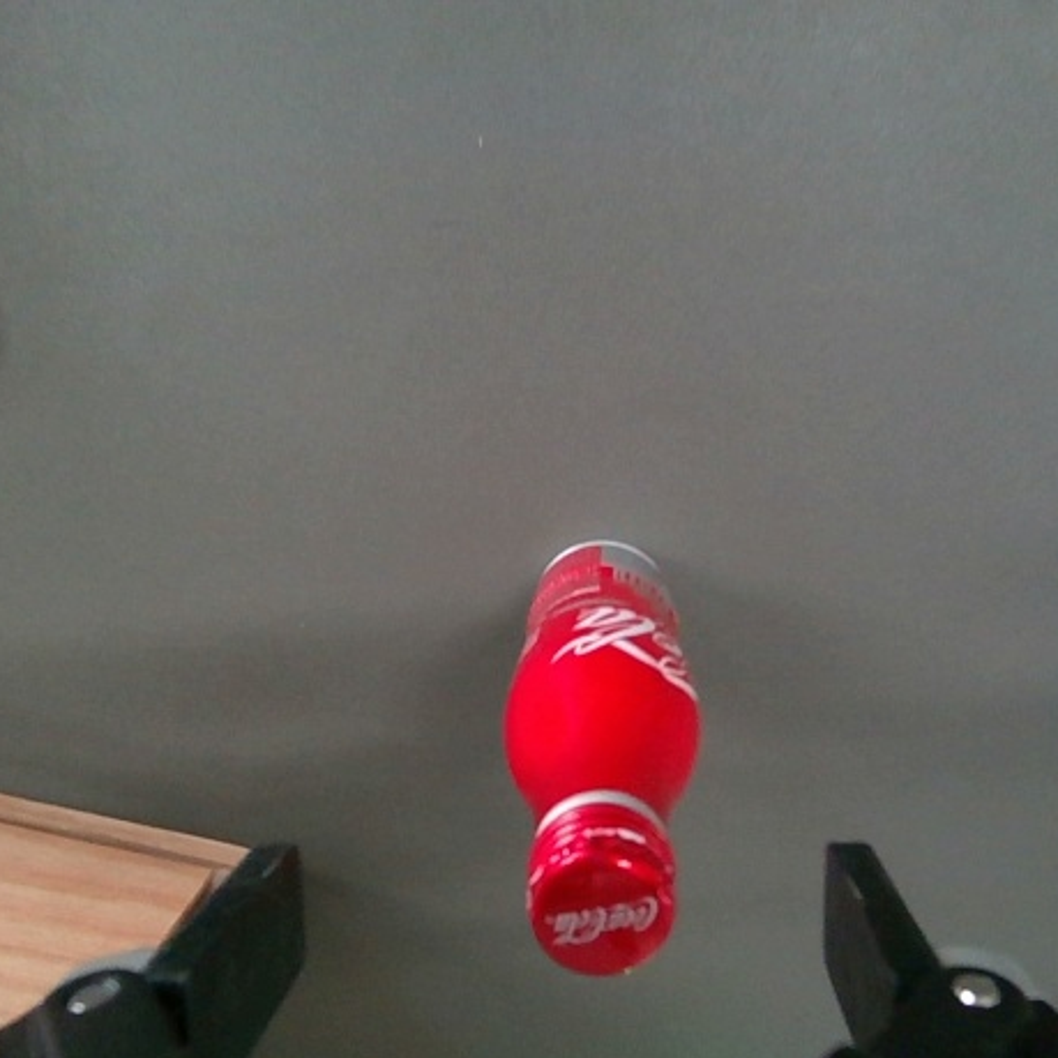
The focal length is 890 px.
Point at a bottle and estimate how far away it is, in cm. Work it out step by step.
Position in the image: (602, 704)
Edges: (508, 758), (694, 758)
Span in pixels = 694 − 508 = 186 px
Actual span ≈ 4.3 cm
Depth = focal length × actual span ÷ span in pixels = 890 × 4.3 ÷ 186 = 20.6 cm
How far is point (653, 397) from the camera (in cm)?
32.1
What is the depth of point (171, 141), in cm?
29.6
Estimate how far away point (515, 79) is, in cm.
29.6
